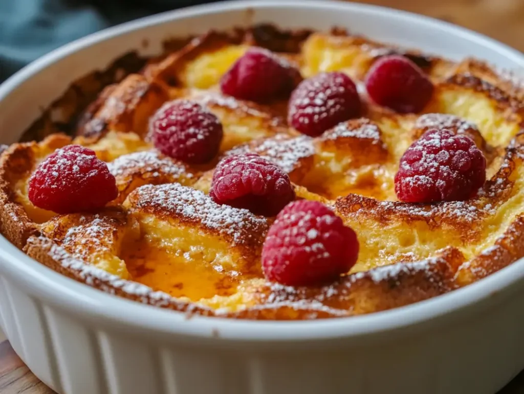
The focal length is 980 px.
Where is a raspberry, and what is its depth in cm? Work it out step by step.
Position in the image: (308, 246)
Endpoints: (262, 255), (355, 235)
Apparent size = √((355 - 262)² + (255 - 235)²) = 95 px
True size ≈ 2.1 cm
Depth = focal length · true size / apparent size = 980 · 2.1 / 95 = 21.7 cm
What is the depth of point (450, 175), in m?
0.246
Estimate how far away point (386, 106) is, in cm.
31.0
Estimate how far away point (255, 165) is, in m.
0.244
